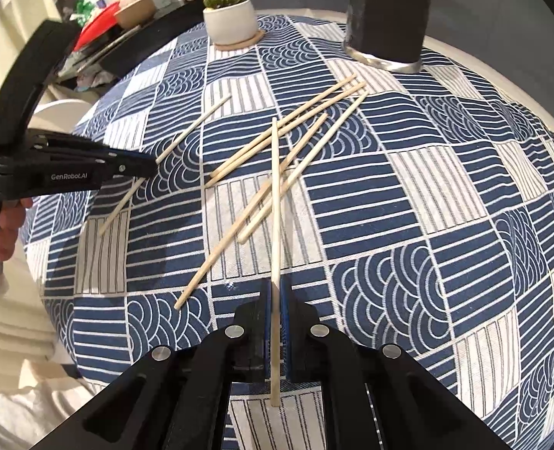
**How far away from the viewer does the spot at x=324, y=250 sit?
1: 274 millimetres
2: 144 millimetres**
2

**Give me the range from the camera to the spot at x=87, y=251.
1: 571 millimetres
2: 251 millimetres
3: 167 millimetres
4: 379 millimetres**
3

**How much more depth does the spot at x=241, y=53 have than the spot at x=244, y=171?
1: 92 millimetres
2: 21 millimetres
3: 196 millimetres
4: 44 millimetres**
1

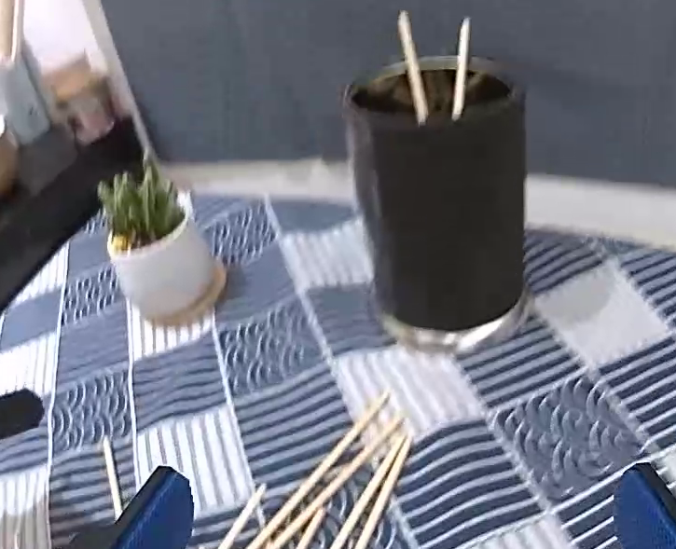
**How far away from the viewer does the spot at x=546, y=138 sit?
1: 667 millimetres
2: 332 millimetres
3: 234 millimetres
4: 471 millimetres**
4

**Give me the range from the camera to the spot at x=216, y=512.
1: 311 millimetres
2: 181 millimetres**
1

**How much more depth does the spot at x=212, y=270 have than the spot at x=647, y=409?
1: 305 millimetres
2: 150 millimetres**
2

